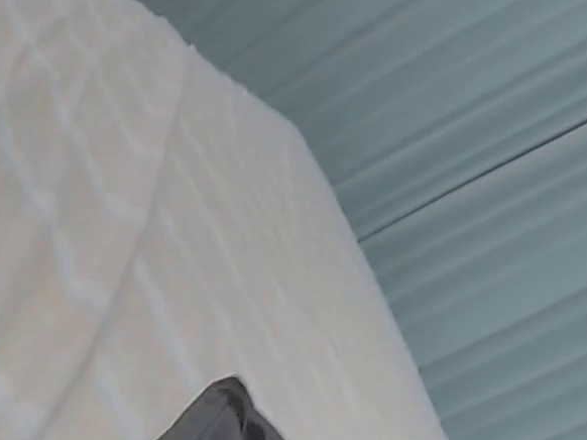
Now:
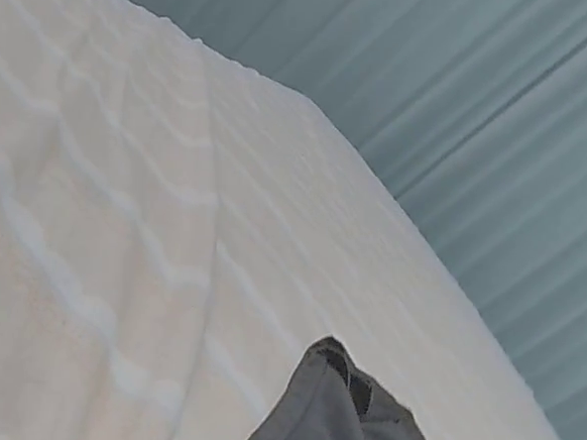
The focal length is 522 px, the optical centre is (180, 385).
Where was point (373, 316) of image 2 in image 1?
[296, 359]
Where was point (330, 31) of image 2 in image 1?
[332, 66]
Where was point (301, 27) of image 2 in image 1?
[305, 56]
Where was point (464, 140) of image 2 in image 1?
[439, 199]
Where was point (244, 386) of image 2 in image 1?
[124, 415]
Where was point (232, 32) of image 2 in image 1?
[237, 46]
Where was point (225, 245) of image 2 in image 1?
[147, 264]
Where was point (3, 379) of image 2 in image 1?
out of view
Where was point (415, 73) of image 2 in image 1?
[405, 124]
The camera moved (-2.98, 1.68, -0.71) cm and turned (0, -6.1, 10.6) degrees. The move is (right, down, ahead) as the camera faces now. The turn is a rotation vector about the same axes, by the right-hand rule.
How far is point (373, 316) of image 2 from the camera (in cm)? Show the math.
Same point in image 1: (296, 359)
Lens distortion: too large to triangulate
Estimated depth ≈ 48.7 cm
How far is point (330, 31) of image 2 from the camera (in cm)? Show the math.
Same point in image 1: (332, 66)
Lens distortion: too large to triangulate
Estimated depth ≈ 134.5 cm
